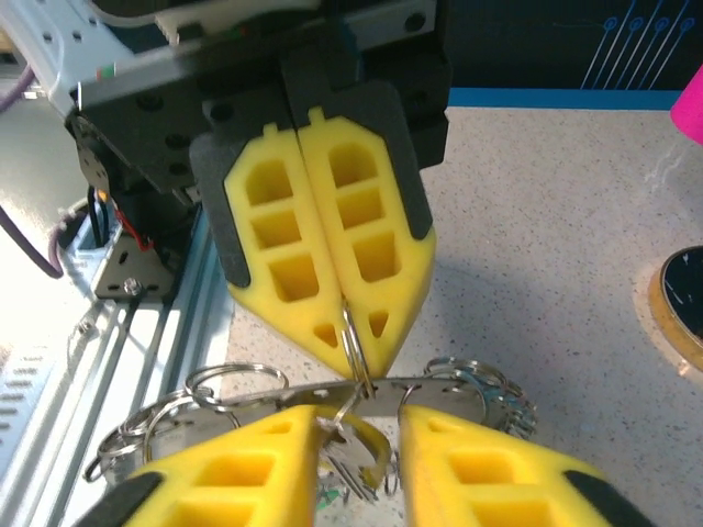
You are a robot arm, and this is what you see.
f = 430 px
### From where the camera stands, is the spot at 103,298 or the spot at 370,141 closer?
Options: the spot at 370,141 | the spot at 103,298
the spot at 370,141

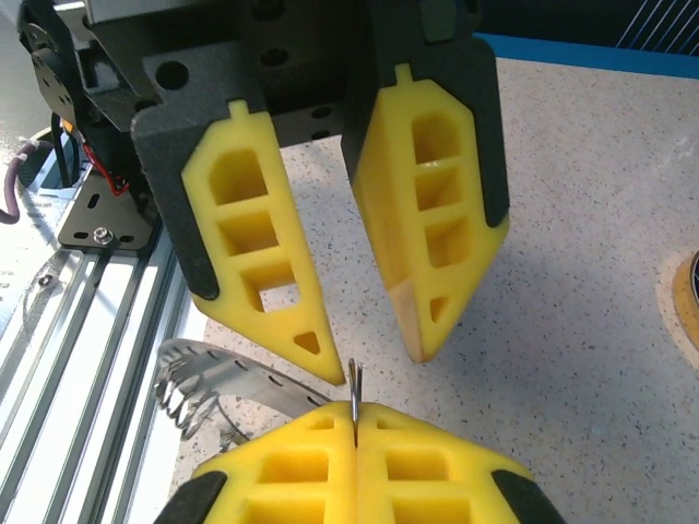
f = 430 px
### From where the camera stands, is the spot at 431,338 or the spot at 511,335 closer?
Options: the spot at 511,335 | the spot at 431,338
the spot at 431,338

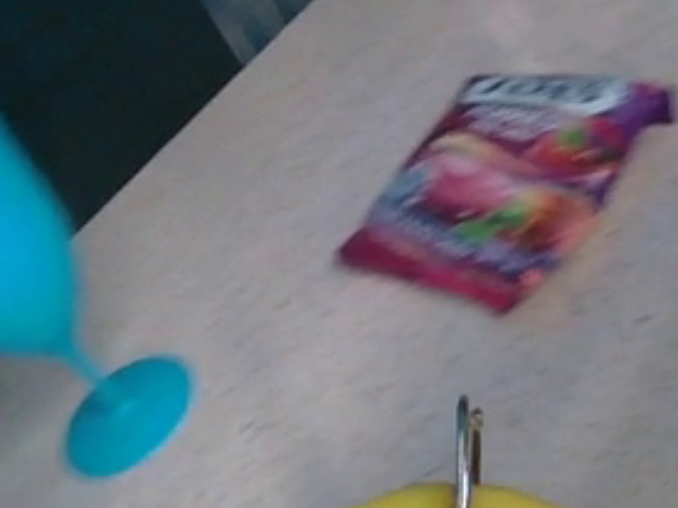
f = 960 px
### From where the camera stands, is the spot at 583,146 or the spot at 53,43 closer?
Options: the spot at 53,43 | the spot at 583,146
the spot at 583,146

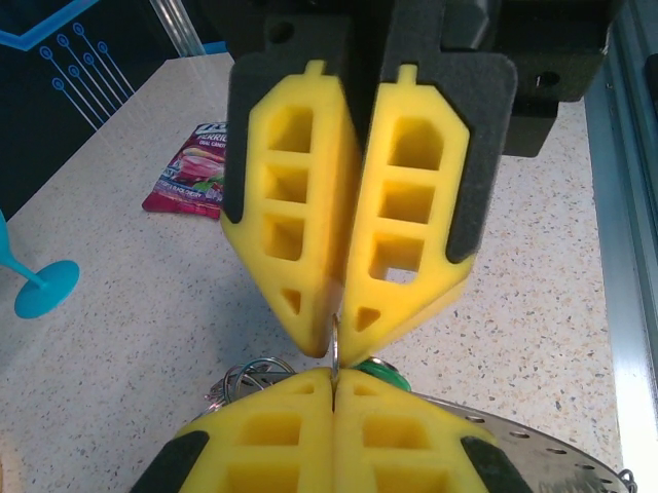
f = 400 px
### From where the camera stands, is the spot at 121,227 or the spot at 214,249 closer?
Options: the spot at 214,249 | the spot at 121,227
the spot at 214,249

